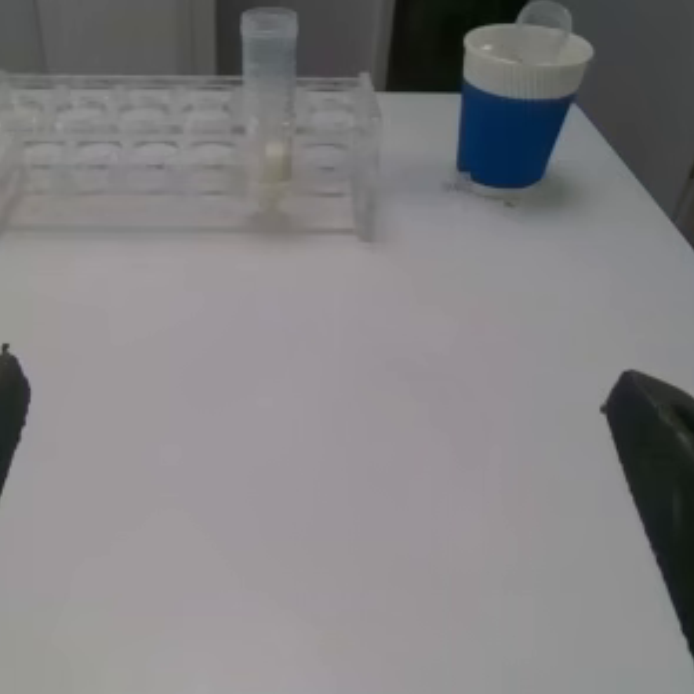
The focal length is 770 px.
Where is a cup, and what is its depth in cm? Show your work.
Position in the image: (518, 92)
Edge pixels: (462, 107), (566, 113)
Size in the image = √((566 − 462)² + (113 − 107)²) = 104 px
True size ≈ 6.3 cm
Depth = focal length × true size / size in the image = 770 × 6.3 / 104 = 46.6 cm
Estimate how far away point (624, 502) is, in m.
0.319
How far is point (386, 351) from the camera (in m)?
0.390
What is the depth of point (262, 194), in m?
0.463
